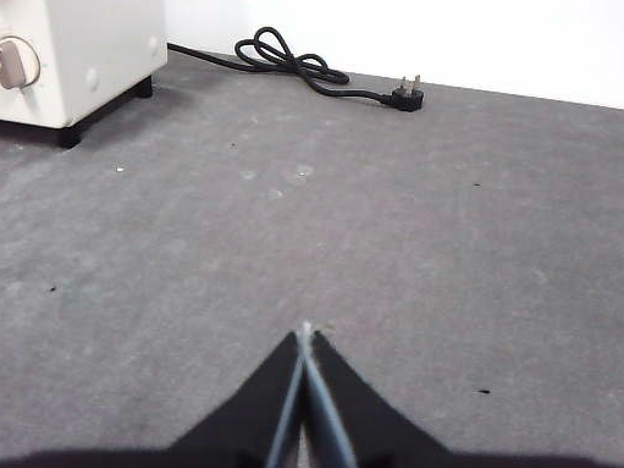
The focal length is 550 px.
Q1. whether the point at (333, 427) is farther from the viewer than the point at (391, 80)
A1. No.

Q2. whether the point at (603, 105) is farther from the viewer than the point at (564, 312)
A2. Yes.

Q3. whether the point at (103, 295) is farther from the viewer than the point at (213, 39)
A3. No.

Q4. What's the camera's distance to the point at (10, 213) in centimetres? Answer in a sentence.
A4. It's 38.5 centimetres away.

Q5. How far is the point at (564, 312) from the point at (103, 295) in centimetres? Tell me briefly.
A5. Estimated: 27.9 centimetres.

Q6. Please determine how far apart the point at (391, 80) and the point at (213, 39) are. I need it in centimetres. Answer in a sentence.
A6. The distance is about 24.9 centimetres.

